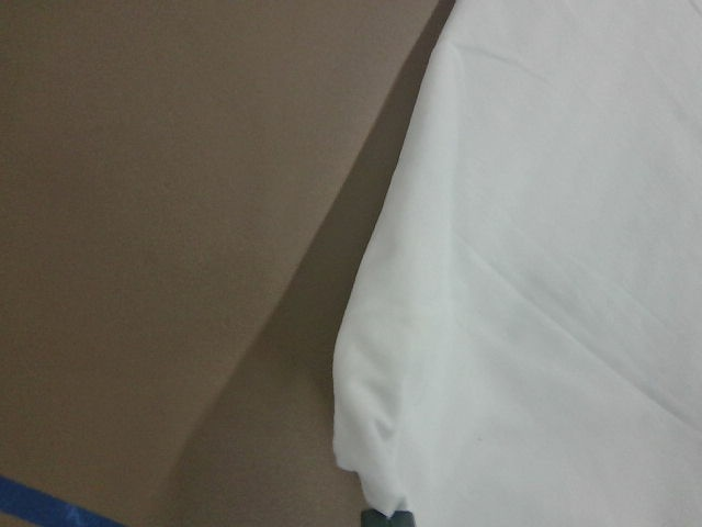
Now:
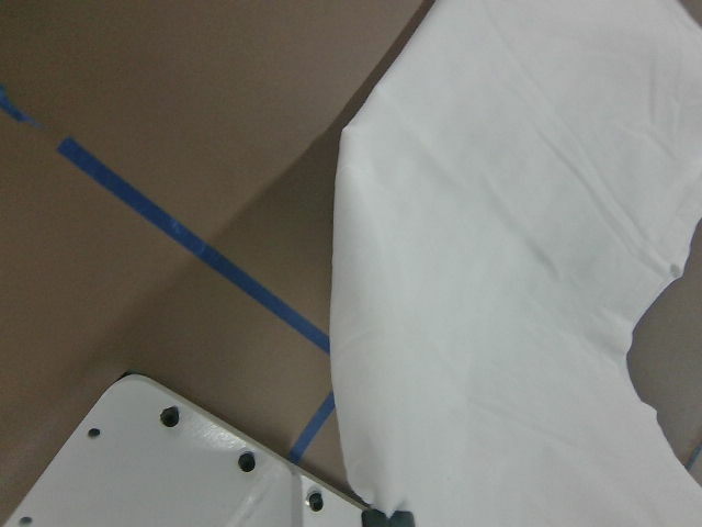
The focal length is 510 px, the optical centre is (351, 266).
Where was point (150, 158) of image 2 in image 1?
[15, 402]
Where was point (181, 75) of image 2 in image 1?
[59, 246]
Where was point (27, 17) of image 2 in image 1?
out of view
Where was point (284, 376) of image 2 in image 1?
out of view
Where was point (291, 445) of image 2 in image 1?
out of view
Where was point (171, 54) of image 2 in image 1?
[37, 215]
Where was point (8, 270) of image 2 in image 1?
out of view
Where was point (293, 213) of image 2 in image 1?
[283, 434]
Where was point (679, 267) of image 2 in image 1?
out of view
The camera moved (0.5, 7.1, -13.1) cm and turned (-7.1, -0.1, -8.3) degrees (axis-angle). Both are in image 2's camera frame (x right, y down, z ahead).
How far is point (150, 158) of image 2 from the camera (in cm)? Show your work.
Same point in image 1: (15, 402)
Lens distortion: small
With the camera's turn undone = (15, 402) rotated by (7.1, 0.1, 8.3) degrees = (11, 288)
Parallax in x = 11 − 150 = -139 px
Pixels from centre = 11 − 351 = -340 px
Depth = (focal length × move right − pixels from centre × move ahead) ÷ parallax = (510 × 0.5 − (-340) × (-13.1)) ÷ (-139) = (255 − 4454) ÷ (-139) = -4199 ÷ (-139) = 30.2 cm
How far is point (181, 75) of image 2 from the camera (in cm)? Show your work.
Same point in image 1: (59, 246)
Lens distortion: small
With the camera's turn undone = (59, 246) rotated by (7.1, 0.1, 8.3) degrees = (66, 139)
Parallax in x = 66 − 181 = -115 px
Pixels from centre = 66 − 351 = -285 px
Depth = (focal length × move right − pixels from centre × move ahead) ÷ parallax = (510 × 0.5 − (-285) × (-13.1)) ÷ (-115) = (255 − 3733.5) ÷ (-115) = -3478.5 ÷ (-115) = 30.2 cm
